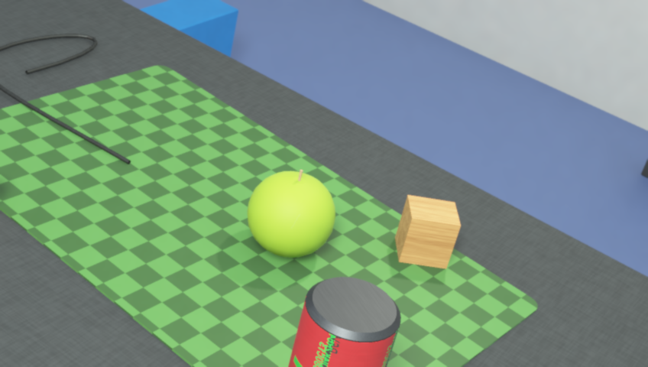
### The spot at pixel 390,151 vs the block at 427,232: how much deeper into the scene is the first?
19.3 centimeters

### If I drew a straight line from the block at 427,232 to the spot at pixel 346,336, how long would it be?
29.3 centimeters

### Depth estimate for the spot at pixel 258,349, please.
84.2 centimeters

